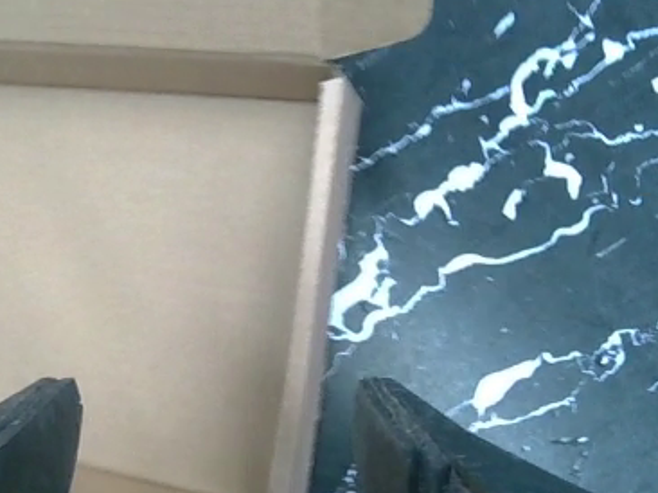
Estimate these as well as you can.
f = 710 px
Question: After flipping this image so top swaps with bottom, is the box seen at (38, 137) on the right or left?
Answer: Left

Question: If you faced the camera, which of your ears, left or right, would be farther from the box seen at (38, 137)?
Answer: Left

